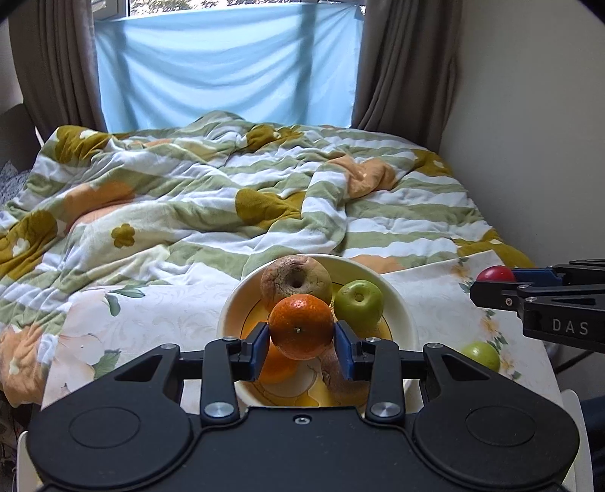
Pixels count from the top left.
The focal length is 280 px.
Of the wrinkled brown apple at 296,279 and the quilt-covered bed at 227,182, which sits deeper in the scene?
the quilt-covered bed

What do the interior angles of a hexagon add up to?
720 degrees

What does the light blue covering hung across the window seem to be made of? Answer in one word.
Fabric

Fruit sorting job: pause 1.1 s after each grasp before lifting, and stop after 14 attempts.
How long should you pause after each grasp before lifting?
I should pause for 1.1 s after each grasp.

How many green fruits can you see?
I can see two green fruits.

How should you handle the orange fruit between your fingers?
I should grip it gently but evenly around its middle so it doesn't slip or get squashed.

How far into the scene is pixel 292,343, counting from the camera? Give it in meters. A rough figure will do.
0.14 m

